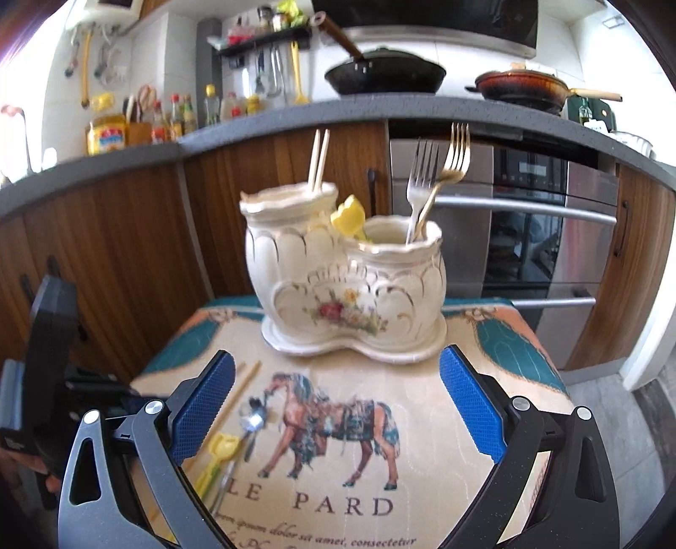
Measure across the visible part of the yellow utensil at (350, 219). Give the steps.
Physical size ≈ 2.4 cm
Endpoints: (330, 222), (365, 217)
Apparent size = √((365 − 330)² + (222 − 217)²) = 35 px
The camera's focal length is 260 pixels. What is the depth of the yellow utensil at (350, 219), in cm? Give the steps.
Depth = focal length × physical size / apparent size = 260 × 2.4 / 35 = 17.8 cm
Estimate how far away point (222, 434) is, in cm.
16.6
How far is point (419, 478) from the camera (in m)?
0.127
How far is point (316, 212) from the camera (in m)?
0.187
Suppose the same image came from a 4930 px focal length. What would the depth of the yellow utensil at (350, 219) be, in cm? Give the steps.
Depth = focal length × physical size / apparent size = 4930 × 2.4 / 35 = 338.1 cm
